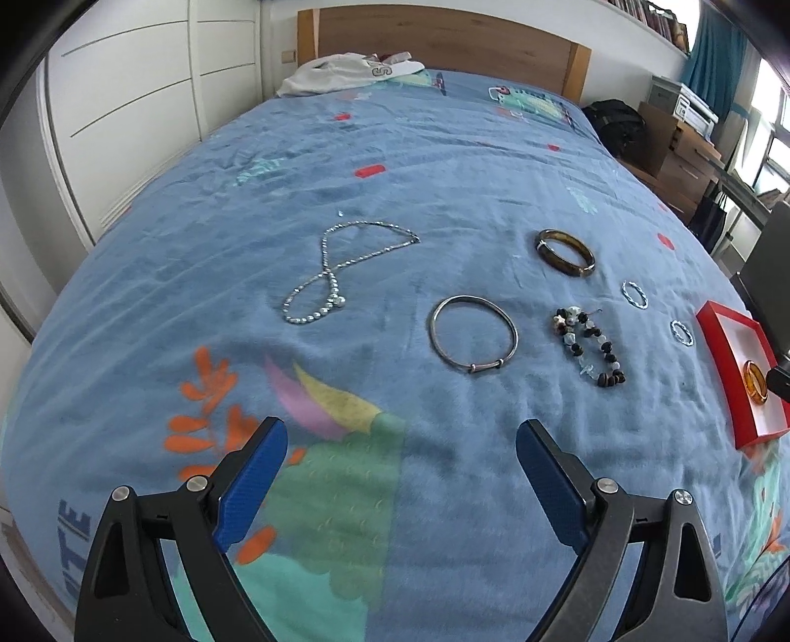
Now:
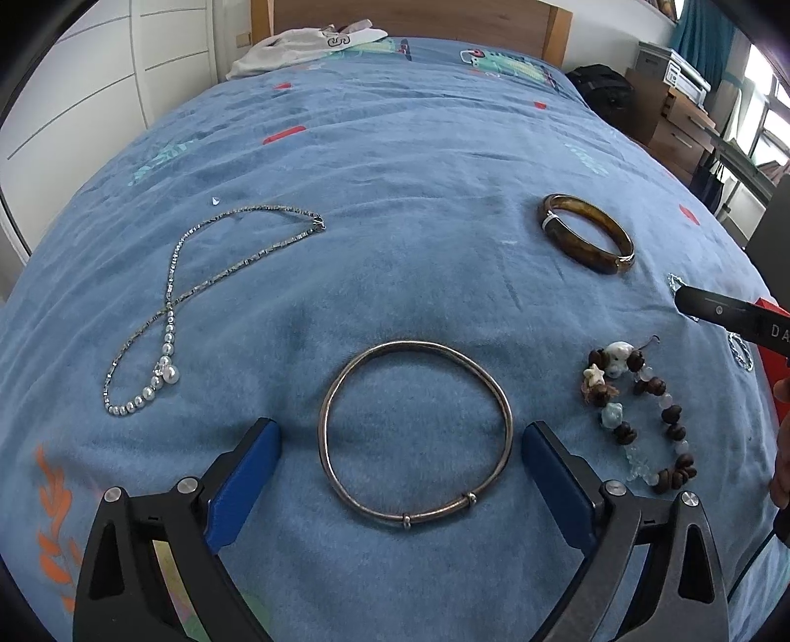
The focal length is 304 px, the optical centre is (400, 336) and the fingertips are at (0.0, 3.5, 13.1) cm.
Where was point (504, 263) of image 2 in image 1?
[514, 267]
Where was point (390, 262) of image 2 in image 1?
[457, 261]
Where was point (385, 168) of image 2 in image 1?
[446, 207]
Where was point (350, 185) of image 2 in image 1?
[428, 216]
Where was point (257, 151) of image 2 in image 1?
[359, 183]
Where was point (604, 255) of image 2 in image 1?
[572, 266]
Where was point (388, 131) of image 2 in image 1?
[443, 178]
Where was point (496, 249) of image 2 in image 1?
[510, 259]
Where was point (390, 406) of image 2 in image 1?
[461, 321]
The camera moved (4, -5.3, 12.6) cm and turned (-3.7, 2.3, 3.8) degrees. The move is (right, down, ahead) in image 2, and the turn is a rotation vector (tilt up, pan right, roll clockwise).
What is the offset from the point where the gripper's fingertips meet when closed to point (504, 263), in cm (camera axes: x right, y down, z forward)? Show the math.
In image 1: (514, 267)
Lens distortion: too large to triangulate
Depth by eye ≈ 14.2 cm
Right of the camera ≈ 5.2 cm
Down from the camera ≈ -3.6 cm
Offset = (right, down, depth) - fingertips = (5.2, -3.6, 14.2) - (0.0, 3.5, 13.1) = (5.2, -7.1, 1.1) cm
Between the fingers? no
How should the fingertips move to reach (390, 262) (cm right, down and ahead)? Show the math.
In image 1: (457, 261)
Lens distortion: small
With the camera's turn undone = (457, 261) rotated by (3.7, -2.3, -3.8) degrees = (440, 237)
Disparity in x = 440 - 390 = 50 px
Pixels from centre = 440 - 400 = 40 px
Depth = (focal length · move right - pixels from centre · move ahead) / disparity = (304 · 4 - 40 · 12.6) / 50 = (1216 - 504) / 50 = 712 / 50 = 14.2 cm
Right of the camera = (x - centre x) · depth / focal length = (390 - 400) · 14.2 / 304 = -0.5 cm
Down from the camera = (y - centre y) · depth / focal length = (262 - 336) · 14.2 / 304 = -3.5 cm
Offset = (right, down, depth) - fingertips = (-0.5, -3.5, 14.2) - (0.0, 3.5, 13.1) = (-0.5, -7.0, 1.1) cm
Between the fingers? no
